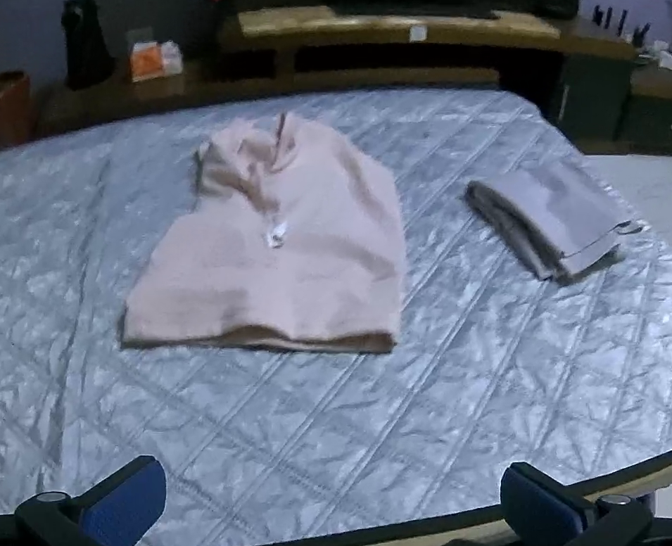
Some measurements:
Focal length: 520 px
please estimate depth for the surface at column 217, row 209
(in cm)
53.4 centimetres
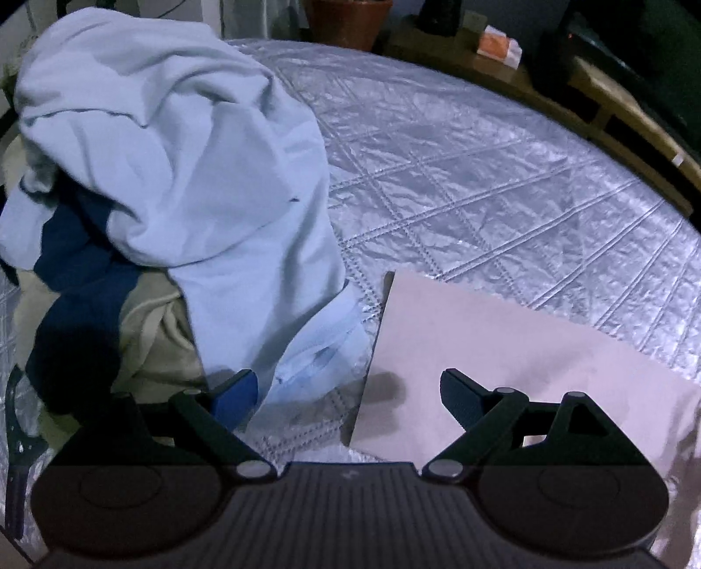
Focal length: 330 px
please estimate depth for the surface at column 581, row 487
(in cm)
4.4 centimetres
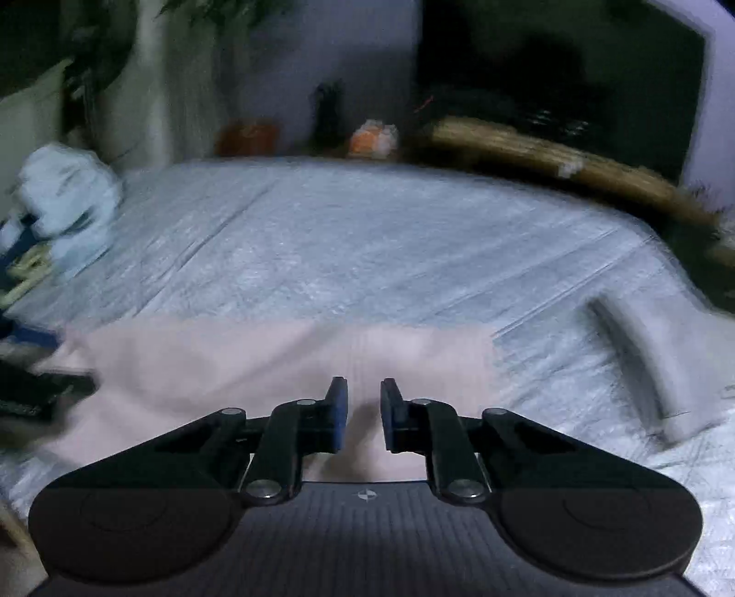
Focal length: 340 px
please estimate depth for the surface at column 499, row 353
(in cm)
26.6 centimetres
